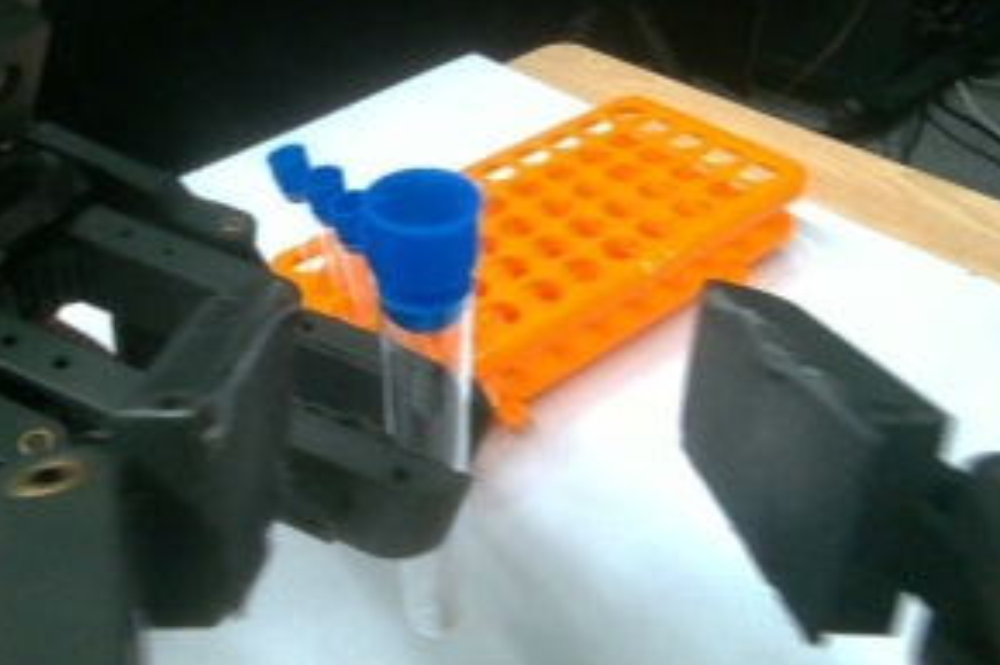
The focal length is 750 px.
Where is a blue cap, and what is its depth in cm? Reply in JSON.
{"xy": [425, 201], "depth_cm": 10.5}
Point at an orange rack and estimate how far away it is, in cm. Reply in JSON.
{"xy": [639, 201], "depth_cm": 35.5}
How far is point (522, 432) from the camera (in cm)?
32.2
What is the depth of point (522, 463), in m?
0.31
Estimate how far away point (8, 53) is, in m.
0.14
